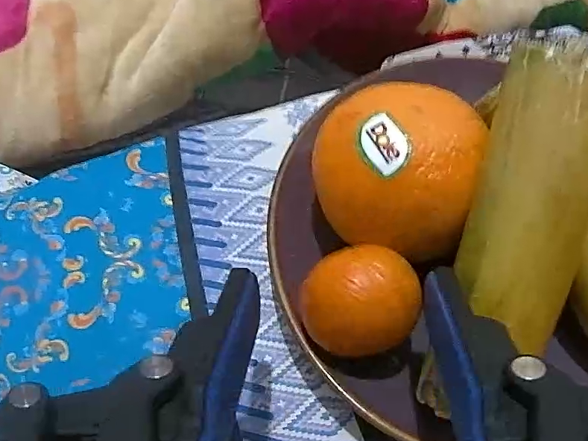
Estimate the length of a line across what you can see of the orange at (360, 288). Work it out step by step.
Actual span ≈ 3.3 cm
Edge pixels: (360, 245), (360, 357)
Span in pixels = 357 - 245 = 112 px
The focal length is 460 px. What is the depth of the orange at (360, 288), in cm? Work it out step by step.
Depth = focal length × actual span / span in pixels = 460 × 3.3 / 112 = 13.6 cm
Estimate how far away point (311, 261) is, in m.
0.16
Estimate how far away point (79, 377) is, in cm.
13.9
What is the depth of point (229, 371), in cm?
8.3
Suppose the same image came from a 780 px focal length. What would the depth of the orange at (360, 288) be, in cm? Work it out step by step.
Depth = focal length × actual span / span in pixels = 780 × 3.3 / 112 = 23.0 cm
